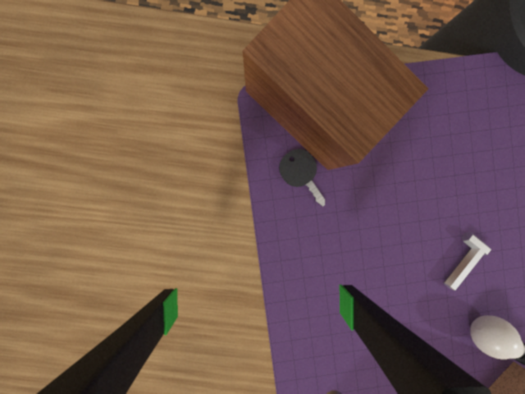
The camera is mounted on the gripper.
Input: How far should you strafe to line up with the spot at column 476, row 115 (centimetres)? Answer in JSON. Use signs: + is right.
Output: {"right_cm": 16.3}
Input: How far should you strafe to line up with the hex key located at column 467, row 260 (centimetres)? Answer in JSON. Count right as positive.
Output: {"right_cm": 15.5}
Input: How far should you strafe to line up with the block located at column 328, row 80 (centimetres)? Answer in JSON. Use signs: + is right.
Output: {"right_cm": 3.6}
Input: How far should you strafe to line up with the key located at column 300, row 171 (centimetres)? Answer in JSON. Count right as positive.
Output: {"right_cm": 3.1}
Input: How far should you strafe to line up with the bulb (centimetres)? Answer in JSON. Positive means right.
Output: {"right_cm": 16.3}
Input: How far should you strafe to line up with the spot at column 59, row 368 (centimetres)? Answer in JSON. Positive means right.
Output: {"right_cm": -14.8}
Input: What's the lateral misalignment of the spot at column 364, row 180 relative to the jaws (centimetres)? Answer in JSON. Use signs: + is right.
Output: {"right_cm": 7.9}
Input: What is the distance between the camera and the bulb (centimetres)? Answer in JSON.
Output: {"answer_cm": 18.3}
